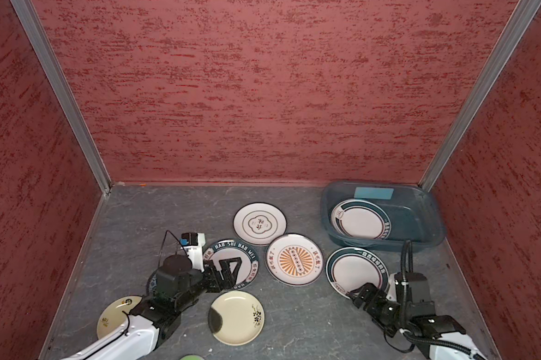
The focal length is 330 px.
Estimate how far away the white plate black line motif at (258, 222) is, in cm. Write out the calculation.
Real size ~ 16.8 cm
Opposite edges: (241, 205), (275, 238)
Apparent size = sqrt((275 - 241)**2 + (238 - 205)**2) = 47 px
Depth = focal length * real size / apparent size = 330 * 16.8 / 47 = 118.0 cm
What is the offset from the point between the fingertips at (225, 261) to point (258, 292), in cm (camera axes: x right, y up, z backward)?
8.6, -10.7, -11.8
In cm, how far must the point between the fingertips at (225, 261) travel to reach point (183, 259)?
18.9
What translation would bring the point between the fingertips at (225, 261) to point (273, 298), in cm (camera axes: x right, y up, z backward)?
12.9, -12.3, -10.7
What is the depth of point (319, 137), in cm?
111.7
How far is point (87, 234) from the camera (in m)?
1.160
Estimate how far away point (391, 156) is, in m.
1.185
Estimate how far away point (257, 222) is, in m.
1.126
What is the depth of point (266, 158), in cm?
119.0
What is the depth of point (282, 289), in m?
0.976
